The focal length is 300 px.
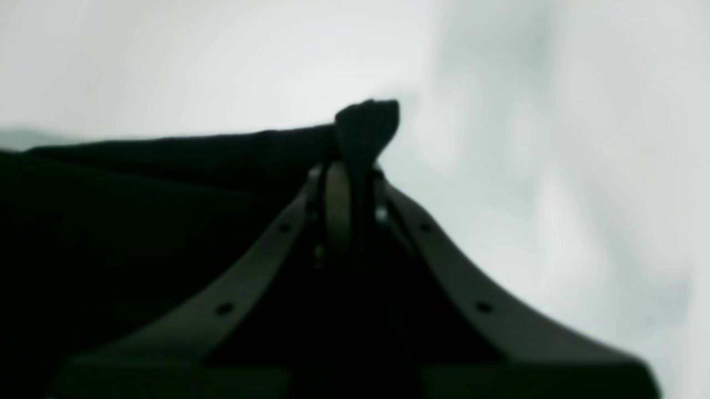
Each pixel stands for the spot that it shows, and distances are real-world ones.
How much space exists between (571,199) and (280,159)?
0.473 ft

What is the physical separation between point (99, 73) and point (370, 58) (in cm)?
14.3

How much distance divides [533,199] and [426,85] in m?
0.078

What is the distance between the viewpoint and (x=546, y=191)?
0.152m

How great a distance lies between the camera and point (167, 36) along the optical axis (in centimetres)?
15.6

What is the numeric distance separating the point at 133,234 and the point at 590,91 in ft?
0.776

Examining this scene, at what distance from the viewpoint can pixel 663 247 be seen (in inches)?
5.76

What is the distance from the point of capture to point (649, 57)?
0.480ft

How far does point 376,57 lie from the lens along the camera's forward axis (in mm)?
148

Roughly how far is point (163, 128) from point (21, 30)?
10.3 centimetres

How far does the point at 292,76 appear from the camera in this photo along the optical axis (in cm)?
15.0

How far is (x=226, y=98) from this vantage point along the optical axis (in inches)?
5.98

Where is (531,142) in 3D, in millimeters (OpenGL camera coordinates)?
(88, 29, -152)

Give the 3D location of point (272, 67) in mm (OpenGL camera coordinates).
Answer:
(-42, 66, -151)

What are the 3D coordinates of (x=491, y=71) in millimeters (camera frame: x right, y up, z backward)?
(68, 64, -152)

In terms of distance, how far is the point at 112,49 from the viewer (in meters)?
0.158

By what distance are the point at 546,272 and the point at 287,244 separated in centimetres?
13.9

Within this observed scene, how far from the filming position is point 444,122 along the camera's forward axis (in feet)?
0.501
